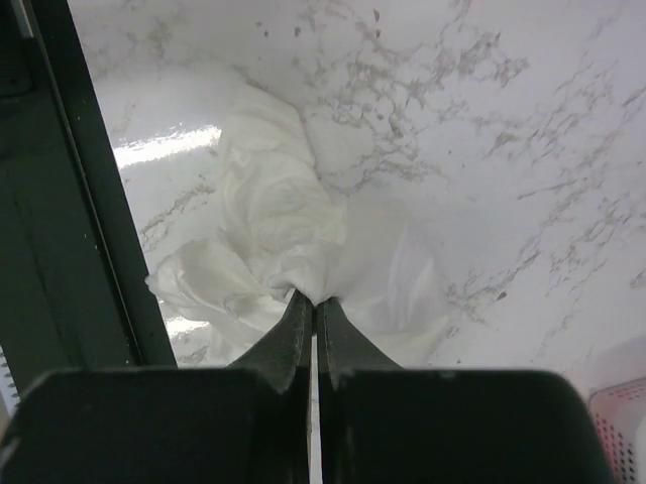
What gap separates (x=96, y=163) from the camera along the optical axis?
397 millimetres

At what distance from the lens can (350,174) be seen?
439mm

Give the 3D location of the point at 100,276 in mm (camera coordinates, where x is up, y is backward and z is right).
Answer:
(-35, -400, -225)

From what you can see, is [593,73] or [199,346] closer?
[199,346]

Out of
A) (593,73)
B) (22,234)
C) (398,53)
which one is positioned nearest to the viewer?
(22,234)

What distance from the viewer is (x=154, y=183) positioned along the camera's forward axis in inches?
15.99

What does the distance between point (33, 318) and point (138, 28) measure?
1.017 ft

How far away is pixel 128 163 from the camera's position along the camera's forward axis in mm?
401

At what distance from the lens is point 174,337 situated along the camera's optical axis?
0.417 metres

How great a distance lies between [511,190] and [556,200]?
0.064 meters

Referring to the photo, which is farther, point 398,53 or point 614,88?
point 614,88

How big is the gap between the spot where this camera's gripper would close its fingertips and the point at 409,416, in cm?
11.8

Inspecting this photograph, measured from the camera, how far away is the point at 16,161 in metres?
0.381

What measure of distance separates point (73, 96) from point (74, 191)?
0.095 meters

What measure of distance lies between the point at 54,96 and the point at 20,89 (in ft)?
0.087

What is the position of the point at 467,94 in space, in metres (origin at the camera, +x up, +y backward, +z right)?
(0.173, -0.457, 0.171)

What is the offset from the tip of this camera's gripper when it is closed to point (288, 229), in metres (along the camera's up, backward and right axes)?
(0.035, -0.279, -0.034)

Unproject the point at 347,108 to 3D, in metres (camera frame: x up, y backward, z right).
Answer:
(0.149, -0.434, 0.029)

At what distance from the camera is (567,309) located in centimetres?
49.4

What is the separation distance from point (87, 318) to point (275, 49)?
0.341 metres

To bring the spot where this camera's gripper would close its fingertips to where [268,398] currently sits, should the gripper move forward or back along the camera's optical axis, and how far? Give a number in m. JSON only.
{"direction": "back", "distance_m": 0.106}

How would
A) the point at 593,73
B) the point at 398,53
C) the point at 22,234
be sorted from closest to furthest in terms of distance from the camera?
1. the point at 22,234
2. the point at 398,53
3. the point at 593,73

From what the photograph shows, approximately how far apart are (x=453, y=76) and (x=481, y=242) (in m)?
0.197

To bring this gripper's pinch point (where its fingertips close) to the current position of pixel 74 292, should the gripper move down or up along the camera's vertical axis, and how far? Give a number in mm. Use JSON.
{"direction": "down", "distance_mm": 30}

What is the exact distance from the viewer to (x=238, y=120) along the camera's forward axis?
16.39 inches

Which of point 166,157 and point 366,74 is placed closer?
point 166,157

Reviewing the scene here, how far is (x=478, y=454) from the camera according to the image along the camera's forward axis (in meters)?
0.029
